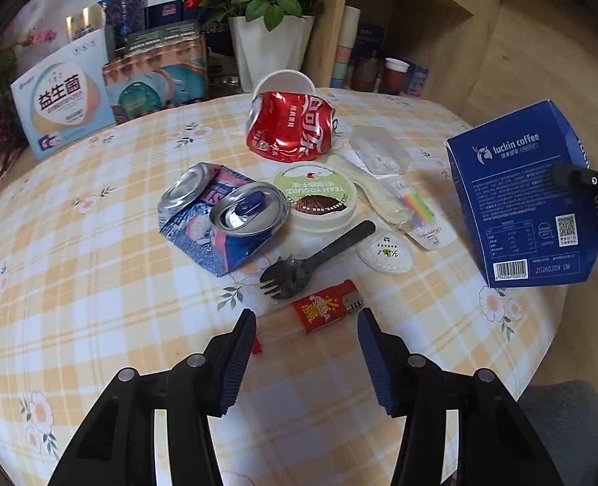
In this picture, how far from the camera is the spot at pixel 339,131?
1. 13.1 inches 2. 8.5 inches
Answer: 1. 13.1 inches
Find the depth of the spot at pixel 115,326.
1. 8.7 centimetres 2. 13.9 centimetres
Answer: 2. 13.9 centimetres
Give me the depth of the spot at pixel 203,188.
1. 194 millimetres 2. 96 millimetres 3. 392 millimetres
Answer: 1. 194 millimetres
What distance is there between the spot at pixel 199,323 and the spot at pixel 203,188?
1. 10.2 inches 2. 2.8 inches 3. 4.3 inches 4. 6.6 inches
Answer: 3. 4.3 inches
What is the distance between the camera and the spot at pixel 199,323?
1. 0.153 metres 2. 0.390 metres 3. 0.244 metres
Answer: 1. 0.153 metres
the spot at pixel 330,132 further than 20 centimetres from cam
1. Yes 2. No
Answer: 1. Yes
